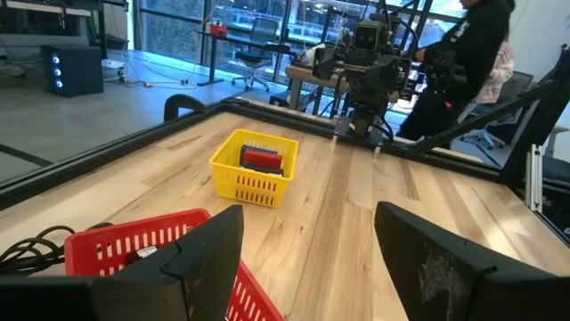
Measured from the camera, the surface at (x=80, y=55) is 3.1 meters away.
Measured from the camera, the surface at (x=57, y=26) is 3.3 meters away.
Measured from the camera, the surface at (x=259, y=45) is 4.1 meters away.
